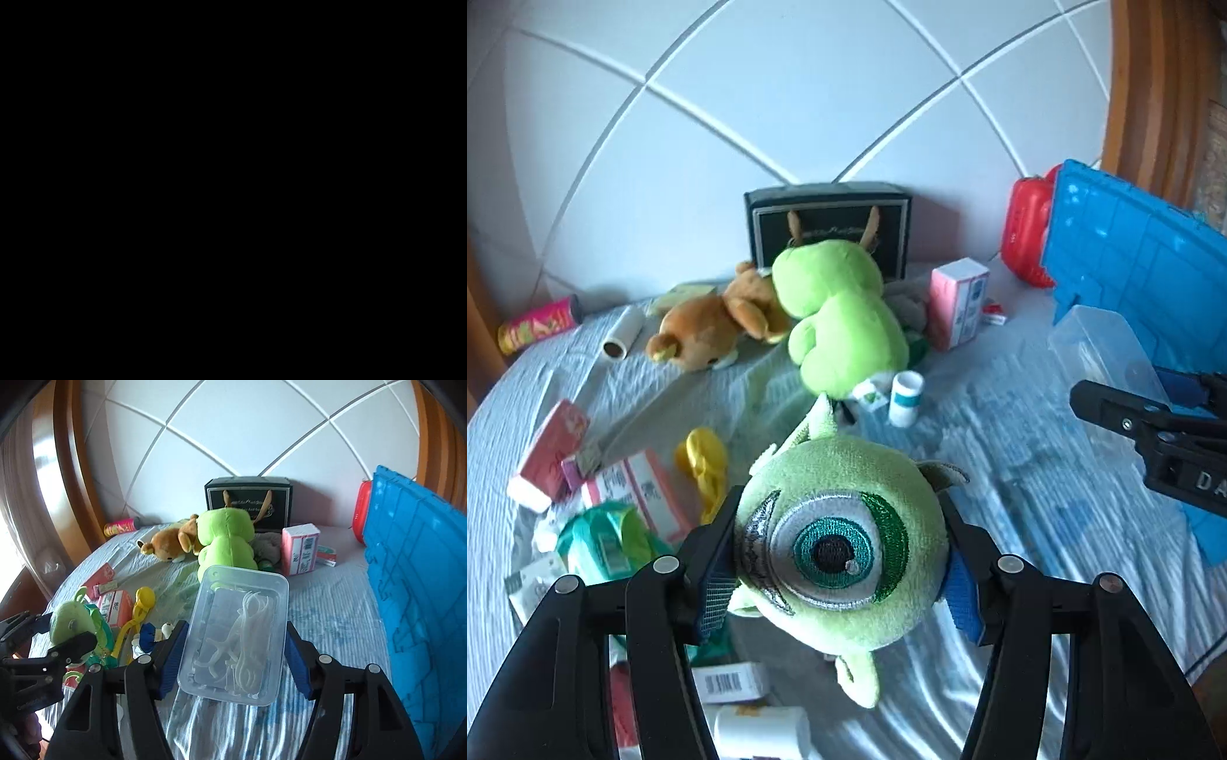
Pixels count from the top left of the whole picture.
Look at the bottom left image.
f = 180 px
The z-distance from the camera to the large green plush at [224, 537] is 0.382 m.
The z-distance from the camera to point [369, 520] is 0.333 m.
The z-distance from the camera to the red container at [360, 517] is 0.470 m.
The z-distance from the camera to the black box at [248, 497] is 0.524 m.
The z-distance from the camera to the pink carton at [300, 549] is 0.393 m.
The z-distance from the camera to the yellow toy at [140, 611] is 0.364 m.
